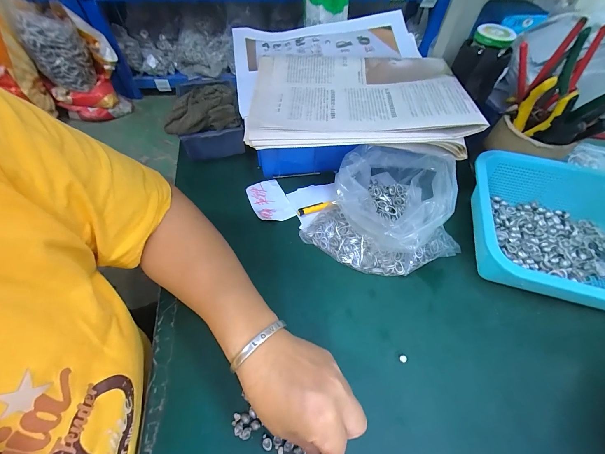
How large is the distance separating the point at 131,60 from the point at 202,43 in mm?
529

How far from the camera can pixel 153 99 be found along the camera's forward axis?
2030 millimetres

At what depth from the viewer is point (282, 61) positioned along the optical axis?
0.402m

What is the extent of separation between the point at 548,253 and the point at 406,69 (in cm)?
31.7

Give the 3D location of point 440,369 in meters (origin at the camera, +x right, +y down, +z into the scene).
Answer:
(0.143, 0.148, 0.280)

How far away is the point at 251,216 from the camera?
1.219ft

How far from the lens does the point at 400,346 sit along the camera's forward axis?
0.291 meters

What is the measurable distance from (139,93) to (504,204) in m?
2.443

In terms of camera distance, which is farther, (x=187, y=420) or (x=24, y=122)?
(x=187, y=420)

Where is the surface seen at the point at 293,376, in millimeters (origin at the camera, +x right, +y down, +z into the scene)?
(-7, 113, 203)

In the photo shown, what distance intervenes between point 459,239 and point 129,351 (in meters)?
0.395

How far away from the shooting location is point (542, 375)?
284 mm

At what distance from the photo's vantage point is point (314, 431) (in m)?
0.190

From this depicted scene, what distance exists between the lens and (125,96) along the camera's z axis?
2053 millimetres

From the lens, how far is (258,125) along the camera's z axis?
33.6 cm

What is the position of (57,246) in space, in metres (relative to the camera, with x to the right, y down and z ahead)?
(-0.156, 0.013, 0.171)

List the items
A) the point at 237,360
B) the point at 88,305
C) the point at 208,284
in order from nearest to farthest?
the point at 88,305, the point at 237,360, the point at 208,284

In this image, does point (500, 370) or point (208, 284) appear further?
point (500, 370)

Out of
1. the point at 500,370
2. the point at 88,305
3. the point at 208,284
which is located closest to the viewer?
the point at 88,305

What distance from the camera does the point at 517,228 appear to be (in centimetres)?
36.4

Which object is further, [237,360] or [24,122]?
[237,360]

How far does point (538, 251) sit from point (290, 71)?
1.355 ft

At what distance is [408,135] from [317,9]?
1279 millimetres
